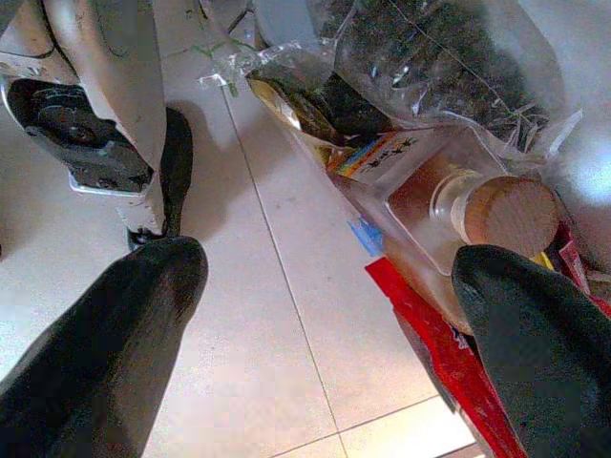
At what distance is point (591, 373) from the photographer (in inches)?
2.40

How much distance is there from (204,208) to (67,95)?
0.349 meters

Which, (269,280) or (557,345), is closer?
(557,345)

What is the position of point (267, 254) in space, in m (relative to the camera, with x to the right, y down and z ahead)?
(-0.056, 0.044, 0.590)

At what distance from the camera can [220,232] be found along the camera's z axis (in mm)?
576

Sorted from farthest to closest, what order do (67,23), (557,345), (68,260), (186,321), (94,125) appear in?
1. (68,260)
2. (94,125)
3. (67,23)
4. (186,321)
5. (557,345)

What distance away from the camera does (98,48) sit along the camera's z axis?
0.202 m

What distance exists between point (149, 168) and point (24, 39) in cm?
13.6

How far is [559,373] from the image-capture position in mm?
67

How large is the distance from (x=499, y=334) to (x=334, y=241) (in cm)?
51.1

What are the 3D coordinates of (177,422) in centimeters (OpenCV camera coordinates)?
(-20.4, 31.5, 61.6)

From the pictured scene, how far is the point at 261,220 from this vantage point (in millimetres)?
582

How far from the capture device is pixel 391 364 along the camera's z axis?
64.0 centimetres

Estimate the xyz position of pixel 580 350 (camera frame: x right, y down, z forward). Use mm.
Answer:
(45, 20, 62)

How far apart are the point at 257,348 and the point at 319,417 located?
0.168 meters

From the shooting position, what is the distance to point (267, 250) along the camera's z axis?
1.934ft

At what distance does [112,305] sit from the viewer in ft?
0.217

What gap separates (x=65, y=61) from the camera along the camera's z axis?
19.9 cm

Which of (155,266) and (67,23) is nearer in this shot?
(155,266)

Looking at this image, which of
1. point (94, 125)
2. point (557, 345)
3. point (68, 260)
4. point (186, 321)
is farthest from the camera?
point (68, 260)

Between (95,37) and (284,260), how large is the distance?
0.430 metres

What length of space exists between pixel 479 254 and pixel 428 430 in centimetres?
70.9

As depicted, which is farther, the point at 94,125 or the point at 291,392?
the point at 291,392
